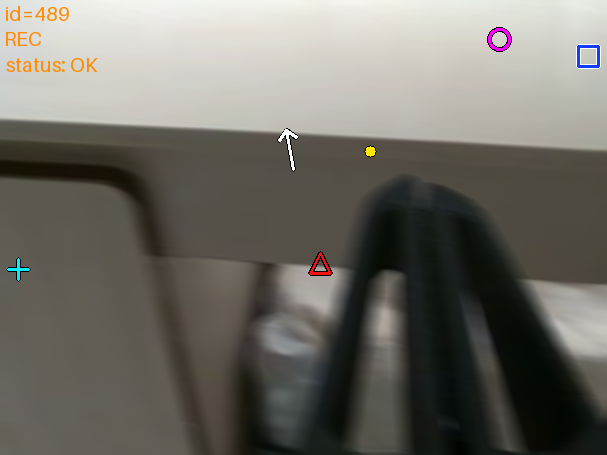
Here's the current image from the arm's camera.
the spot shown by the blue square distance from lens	47.6 centimetres.
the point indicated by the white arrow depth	43.2 centimetres.
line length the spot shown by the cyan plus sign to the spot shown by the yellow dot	24.5 centimetres.
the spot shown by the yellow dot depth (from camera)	43.0 centimetres.
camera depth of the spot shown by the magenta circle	49.6 centimetres.
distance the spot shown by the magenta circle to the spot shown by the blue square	5.5 centimetres.
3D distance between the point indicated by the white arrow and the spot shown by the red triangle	9.9 centimetres.
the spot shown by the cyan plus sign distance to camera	52.4 centimetres.
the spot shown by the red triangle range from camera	49.6 centimetres.
